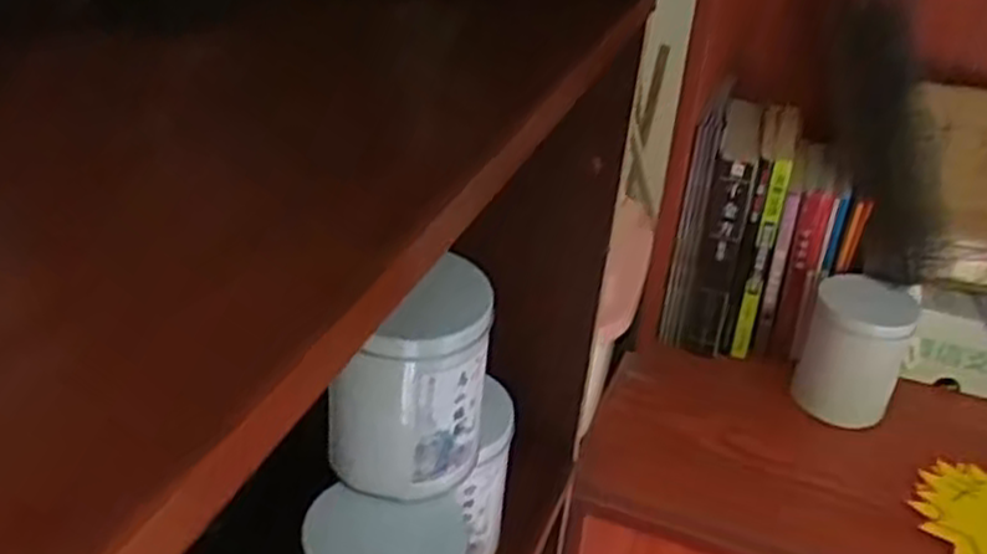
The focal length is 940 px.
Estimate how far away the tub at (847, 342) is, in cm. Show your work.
Edge pixels: (875, 280), (828, 424)
Physical size ≈ 14.3 cm
Size in pixels = sqrt((875 - 828)^2 + (424 - 280)^2) = 151 px
Distance = focal length * physical size / size in pixels = 940 * 14.3 / 151 = 89.0 cm
